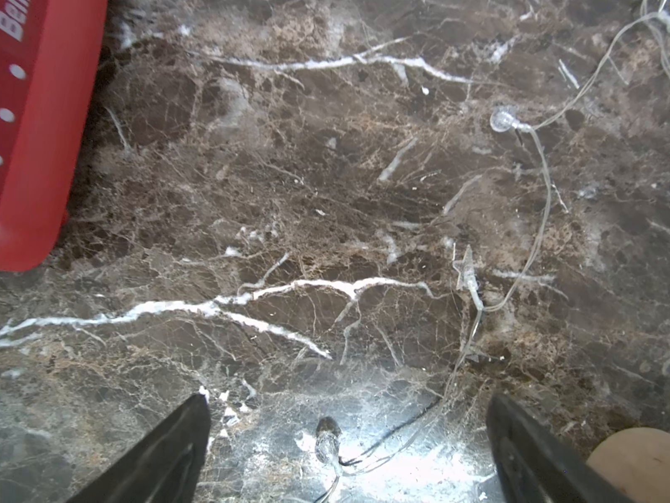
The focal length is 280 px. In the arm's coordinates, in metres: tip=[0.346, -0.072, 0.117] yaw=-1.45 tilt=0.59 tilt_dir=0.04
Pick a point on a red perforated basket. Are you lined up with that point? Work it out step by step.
Red perforated basket: at (22, 46)
Spot straight below the gripper: (338, 346)
Error right in the picture: about -0.178 m
Error up in the picture: about 0.165 m
Picture right, in the arm's axes = (cos(yaw), sin(yaw)) = (cos(-1.45), sin(-1.45)) = (0.121, -0.993)
Picture up, in the arm's axes = (-sin(yaw), cos(yaw)) = (0.993, 0.121)
Move = error right * picture right + error up * picture up = -0.178 * (0.121, -0.993) + 0.165 * (0.993, 0.121) = (0.142, 0.197) m
New position = tip + move = (0.346, -0.072) + (0.142, 0.197) = (0.488, 0.125) m
Length of the move = sqrt(0.142^2 + 0.197^2) = 0.243 m
Lined up (within 0.02 m)? 0.243 >= 0.02, so no
